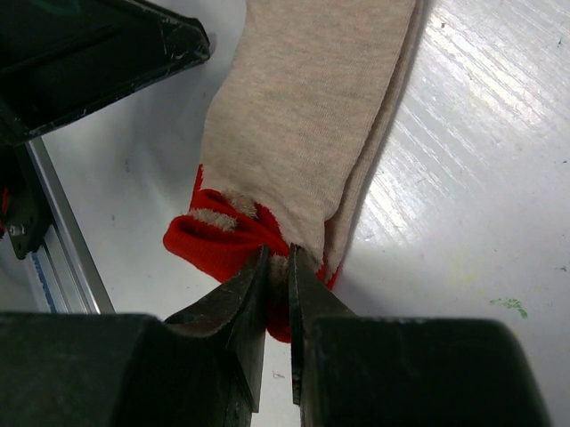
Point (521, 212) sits four inches from the camera.
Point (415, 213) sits five inches from the camera.
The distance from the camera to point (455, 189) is five inches.
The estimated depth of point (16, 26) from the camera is five inches.
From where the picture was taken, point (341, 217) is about five inches away.
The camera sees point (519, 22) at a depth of four inches.
